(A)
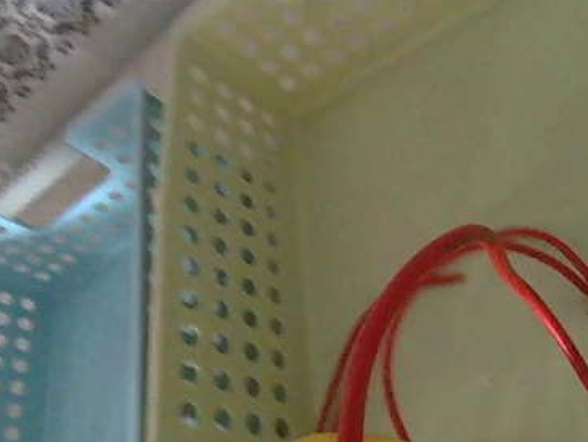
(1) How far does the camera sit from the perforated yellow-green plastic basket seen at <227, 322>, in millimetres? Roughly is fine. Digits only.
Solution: 258
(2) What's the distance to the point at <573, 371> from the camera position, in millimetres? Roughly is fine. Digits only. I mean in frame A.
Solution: 208
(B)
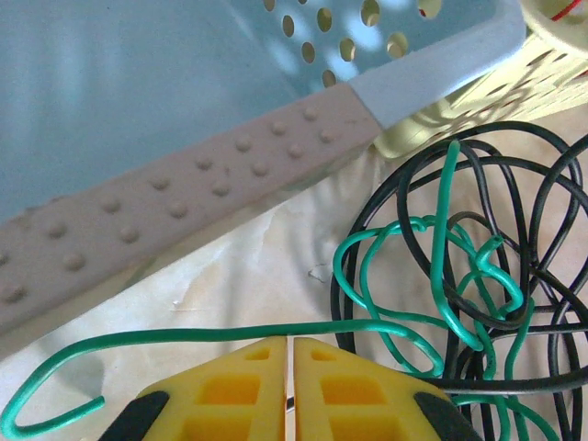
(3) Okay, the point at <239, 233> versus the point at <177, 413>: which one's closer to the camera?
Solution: point at <177, 413>
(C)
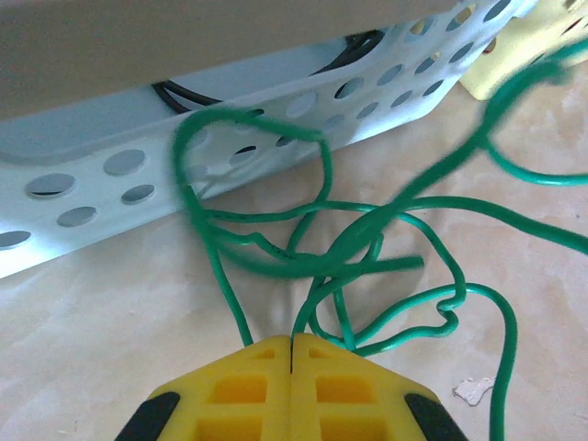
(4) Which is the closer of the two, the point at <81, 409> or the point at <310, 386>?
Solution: point at <310, 386>
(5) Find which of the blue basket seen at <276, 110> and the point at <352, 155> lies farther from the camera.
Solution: point at <352, 155>
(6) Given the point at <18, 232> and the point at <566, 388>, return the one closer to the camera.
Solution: point at <18, 232>
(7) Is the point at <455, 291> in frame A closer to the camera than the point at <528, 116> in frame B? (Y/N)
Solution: N
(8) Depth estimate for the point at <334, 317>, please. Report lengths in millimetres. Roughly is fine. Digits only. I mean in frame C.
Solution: 110
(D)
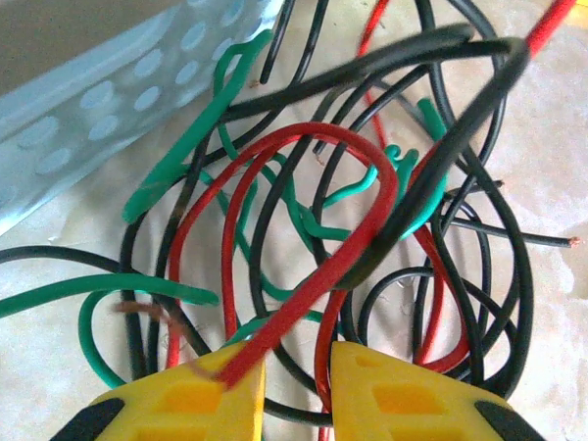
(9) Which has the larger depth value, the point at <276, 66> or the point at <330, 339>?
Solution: point at <276, 66>
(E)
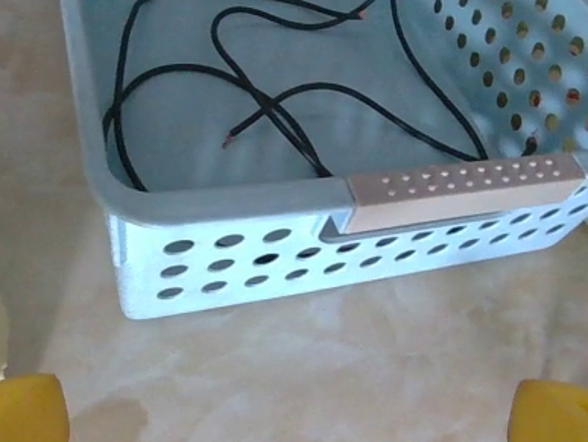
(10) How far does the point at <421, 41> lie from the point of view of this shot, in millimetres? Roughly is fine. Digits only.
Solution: 334
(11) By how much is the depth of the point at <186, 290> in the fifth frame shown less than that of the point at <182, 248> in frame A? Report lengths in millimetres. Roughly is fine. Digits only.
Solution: 65
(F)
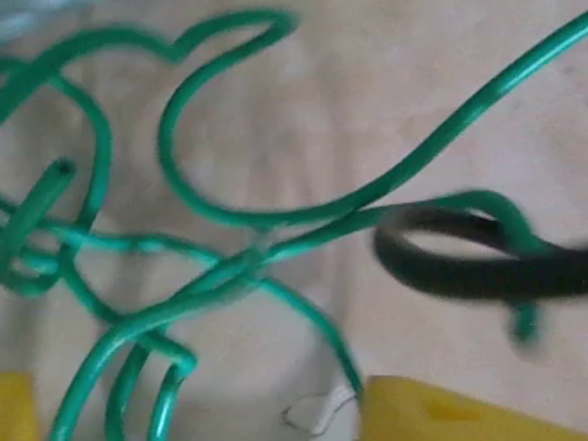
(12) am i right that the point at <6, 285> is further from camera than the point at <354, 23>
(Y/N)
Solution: N
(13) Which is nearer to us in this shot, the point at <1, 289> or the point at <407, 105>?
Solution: point at <1, 289>
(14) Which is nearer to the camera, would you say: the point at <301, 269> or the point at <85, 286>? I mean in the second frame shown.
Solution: point at <85, 286>
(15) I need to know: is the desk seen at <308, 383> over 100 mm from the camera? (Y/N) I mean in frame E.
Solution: Y
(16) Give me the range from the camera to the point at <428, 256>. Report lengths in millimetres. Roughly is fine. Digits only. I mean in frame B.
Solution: 158
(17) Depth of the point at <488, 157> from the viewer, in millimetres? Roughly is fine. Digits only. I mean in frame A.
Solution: 261
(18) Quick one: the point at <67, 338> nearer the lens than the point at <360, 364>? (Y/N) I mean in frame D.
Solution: N
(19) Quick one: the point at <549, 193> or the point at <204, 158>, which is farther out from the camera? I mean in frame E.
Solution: point at <204, 158>
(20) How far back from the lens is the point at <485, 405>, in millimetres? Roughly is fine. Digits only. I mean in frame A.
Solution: 224
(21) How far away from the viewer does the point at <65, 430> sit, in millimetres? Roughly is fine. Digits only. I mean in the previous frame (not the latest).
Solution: 96
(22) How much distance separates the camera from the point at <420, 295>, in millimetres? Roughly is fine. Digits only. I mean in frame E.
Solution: 246
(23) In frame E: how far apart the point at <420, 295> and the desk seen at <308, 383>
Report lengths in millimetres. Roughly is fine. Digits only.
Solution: 62
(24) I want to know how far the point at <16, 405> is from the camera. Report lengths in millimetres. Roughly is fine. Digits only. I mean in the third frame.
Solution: 87
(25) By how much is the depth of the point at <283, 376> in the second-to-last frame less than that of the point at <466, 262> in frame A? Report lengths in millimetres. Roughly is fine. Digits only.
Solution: 37
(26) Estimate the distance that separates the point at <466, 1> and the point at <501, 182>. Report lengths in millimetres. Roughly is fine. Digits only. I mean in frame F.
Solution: 52
